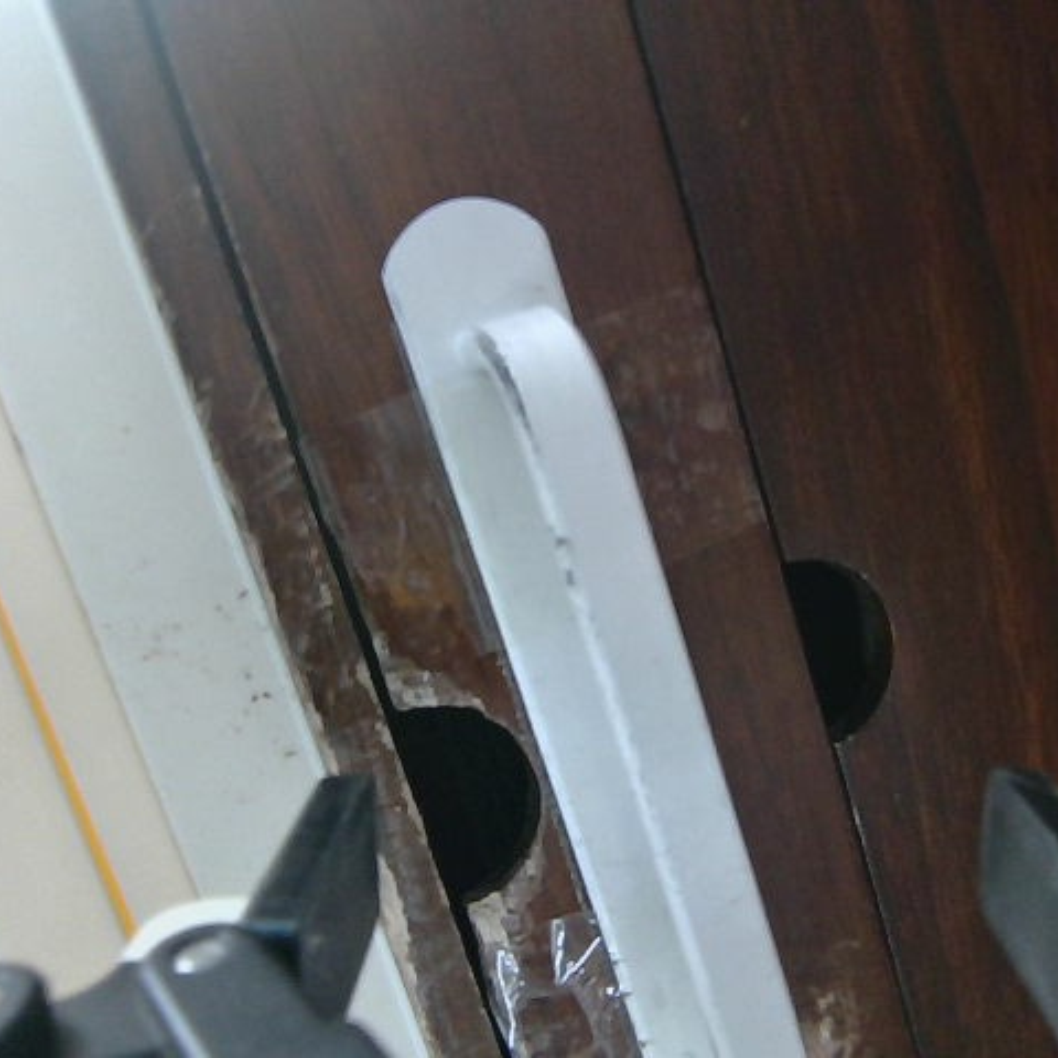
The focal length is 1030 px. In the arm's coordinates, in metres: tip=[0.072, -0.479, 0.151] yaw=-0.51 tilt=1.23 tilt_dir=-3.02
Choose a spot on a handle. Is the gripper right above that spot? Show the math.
Handle: at (519, 406)
Going straight down, the gripper lands at: (675, 775)
Gap right in the image ≈ -0.040 m
Gap up in the image ≈ 0.047 m
Image right, in the arm's axes = (cos(yaw), sin(yaw)) = (cos(-0.51), sin(-0.51)) = (0.873, -0.488)
Image up, in the arm's axes = (-sin(yaw), cos(yaw)) = (0.488, 0.873)
Move = gap right · image right + gap up · image up = -0.040 · (0.873, -0.488) + 0.047 · (0.488, 0.873) = (-0.012, 0.061) m
Goal = tip + move = (0.072, -0.479) + (-0.012, 0.061) = (0.060, -0.418) m
Distance to move = √((-0.012)² + 0.061²) = 0.062 m
Lined up (within 0.02 m)? 0.062 ≥ 0.02, so no
